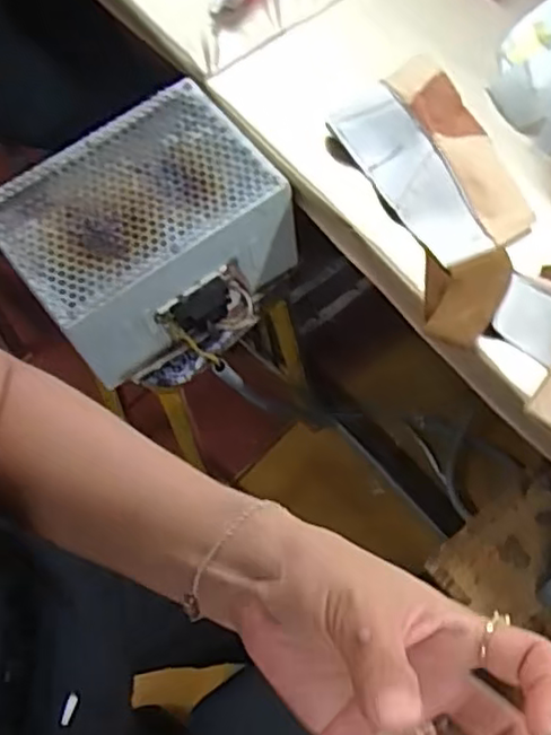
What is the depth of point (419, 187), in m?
0.786
